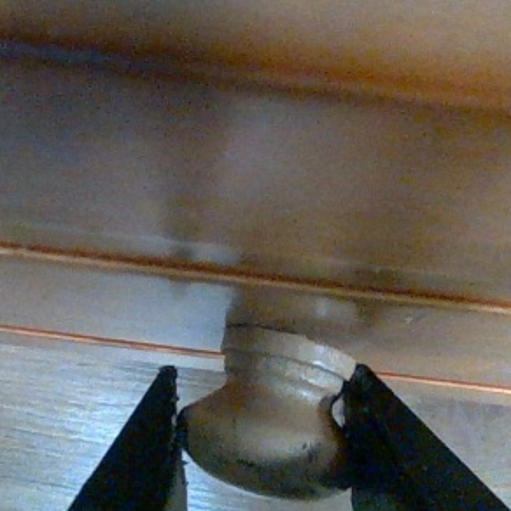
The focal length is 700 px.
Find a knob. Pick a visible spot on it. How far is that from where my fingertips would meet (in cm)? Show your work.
Where the fingertips would meet: at (246, 384), depth ≈ 10.0 cm
Knob: at (270, 417), depth ≈ 8.7 cm
Forward = object depth - fingertip depth = 8.7 - 10.0 = -1.3 cm
Right of the fingertips ≈ 0.2 cm
Down from the fingertips ≈ 0.1 cm
Straight-line distance = √(forward² + right² + down²) = √((-1.3)² + 0.2² + 0.1²) = 1.3 cm
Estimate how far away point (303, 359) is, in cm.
8.9
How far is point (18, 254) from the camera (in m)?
0.08
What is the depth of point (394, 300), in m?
0.08
